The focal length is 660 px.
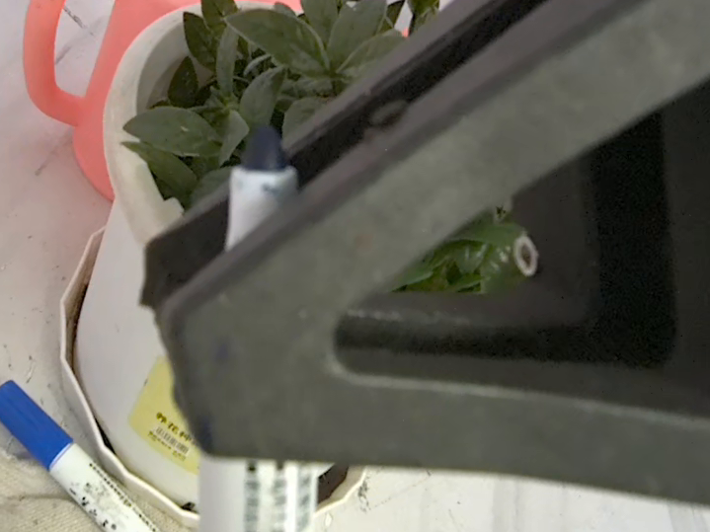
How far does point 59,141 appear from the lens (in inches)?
13.87

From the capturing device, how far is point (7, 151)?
32.9cm

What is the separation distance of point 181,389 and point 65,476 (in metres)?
0.213

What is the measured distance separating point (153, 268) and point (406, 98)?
36 millimetres

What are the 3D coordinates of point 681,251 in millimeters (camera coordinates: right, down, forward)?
(36, -2, 82)

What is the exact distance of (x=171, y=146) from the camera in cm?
17.2

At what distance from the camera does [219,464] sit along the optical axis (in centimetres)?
7.4

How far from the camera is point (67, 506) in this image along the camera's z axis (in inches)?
9.71

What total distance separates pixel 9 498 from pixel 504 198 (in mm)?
241

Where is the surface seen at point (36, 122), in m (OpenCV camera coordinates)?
(-0.181, -0.075, 0.351)

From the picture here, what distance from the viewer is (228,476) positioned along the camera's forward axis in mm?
74

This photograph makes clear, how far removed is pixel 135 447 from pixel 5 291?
3.90 inches

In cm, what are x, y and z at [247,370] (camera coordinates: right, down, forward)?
(-1.1, 0.9, 6.5)

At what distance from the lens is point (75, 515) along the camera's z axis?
247mm

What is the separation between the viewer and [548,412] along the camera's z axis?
0.235ft

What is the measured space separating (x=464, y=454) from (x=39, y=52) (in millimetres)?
313

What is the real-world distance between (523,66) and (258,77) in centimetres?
13.5

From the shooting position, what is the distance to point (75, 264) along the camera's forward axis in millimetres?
315
